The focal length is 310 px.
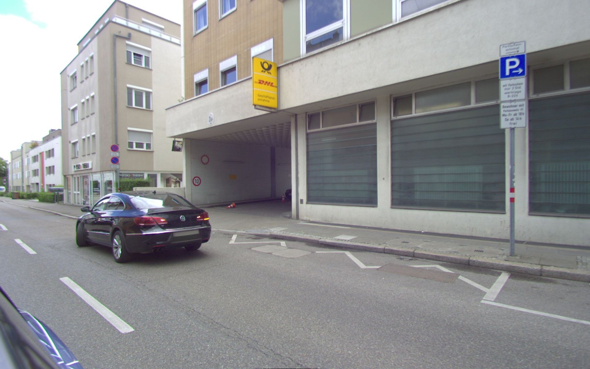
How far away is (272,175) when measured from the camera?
909 inches

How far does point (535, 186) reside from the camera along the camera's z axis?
7.12 m

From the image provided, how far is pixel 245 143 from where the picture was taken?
20.7 meters

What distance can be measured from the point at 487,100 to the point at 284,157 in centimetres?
1714

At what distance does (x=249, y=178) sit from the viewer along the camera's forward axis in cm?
2141

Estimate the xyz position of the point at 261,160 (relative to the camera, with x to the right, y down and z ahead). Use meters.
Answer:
(-2.12, -1.59, 22.23)

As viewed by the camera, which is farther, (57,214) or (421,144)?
(57,214)

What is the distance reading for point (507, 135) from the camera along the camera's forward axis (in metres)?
7.49

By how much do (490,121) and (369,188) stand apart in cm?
377

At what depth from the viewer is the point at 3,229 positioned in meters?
11.8

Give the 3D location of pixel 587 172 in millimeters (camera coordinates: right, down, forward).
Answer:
(6374, -217, 6581)

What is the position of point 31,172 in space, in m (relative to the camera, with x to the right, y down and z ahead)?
(-56.17, -2.24, 66.42)

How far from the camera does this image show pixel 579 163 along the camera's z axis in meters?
6.65

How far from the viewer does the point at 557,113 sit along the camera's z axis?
6.82 metres

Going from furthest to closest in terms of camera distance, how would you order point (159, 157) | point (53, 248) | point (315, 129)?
point (159, 157) → point (315, 129) → point (53, 248)

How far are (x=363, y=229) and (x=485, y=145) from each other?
3.93 m

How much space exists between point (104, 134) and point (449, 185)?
2089cm

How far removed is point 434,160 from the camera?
8589 millimetres

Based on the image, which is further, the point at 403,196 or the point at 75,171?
the point at 75,171

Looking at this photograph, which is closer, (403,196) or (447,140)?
(447,140)

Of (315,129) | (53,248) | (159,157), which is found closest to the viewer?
(53,248)

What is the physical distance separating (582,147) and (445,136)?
277 centimetres

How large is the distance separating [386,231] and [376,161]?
87.3 inches
